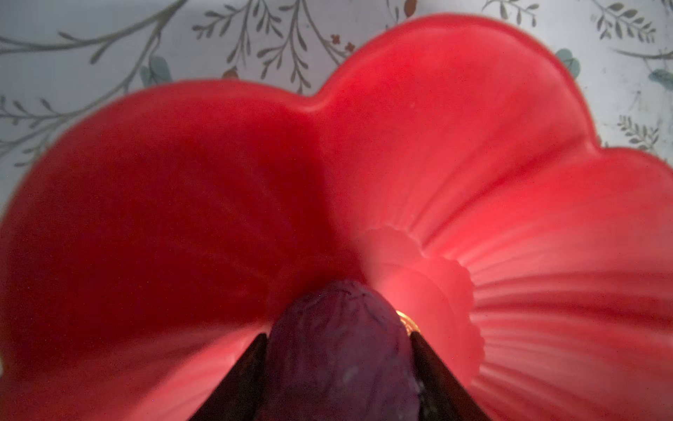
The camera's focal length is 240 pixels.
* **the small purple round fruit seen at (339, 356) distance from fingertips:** 0.031 metres
